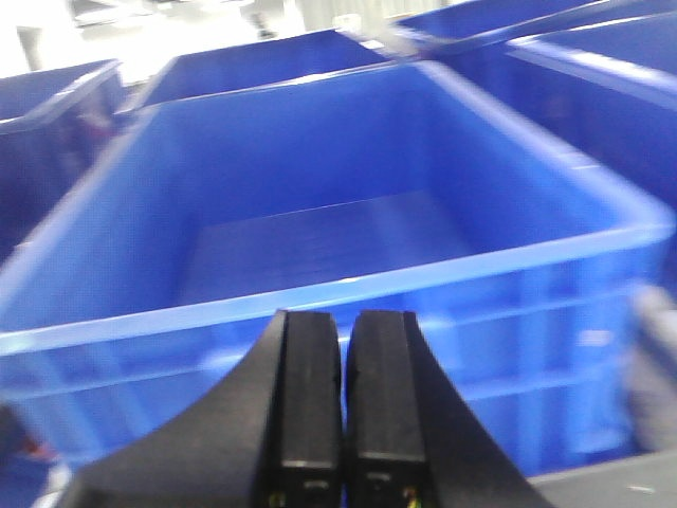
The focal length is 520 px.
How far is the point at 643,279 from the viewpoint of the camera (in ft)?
0.833

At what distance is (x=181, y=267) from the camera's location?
0.565m

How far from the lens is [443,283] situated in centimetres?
22.7

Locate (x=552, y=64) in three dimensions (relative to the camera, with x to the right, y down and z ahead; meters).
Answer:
(0.230, -0.168, 0.539)

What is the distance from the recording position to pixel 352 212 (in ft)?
2.109

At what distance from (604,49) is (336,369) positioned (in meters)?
0.711

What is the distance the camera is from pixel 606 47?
664mm

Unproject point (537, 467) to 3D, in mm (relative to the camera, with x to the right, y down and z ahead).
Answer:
(121, 137, 303)

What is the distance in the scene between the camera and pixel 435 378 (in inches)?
3.66

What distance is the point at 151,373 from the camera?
9.60 inches

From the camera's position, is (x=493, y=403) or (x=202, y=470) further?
(x=493, y=403)

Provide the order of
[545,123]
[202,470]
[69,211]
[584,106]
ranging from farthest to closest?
[545,123] → [584,106] → [69,211] → [202,470]

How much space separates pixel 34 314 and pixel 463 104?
0.361m

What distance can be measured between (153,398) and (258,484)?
210 millimetres

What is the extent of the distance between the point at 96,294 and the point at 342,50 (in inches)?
27.87

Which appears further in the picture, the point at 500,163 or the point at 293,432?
the point at 500,163

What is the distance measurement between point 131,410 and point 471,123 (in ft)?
1.111

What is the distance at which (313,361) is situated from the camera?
0.322 feet

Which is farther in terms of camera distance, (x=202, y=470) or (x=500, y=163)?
(x=500, y=163)

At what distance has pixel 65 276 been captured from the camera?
326 mm

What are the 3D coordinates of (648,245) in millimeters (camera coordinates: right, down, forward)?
(144, 7, 237)

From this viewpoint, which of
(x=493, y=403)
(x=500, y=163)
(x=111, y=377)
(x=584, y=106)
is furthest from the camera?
(x=584, y=106)

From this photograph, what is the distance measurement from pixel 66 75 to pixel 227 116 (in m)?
0.550
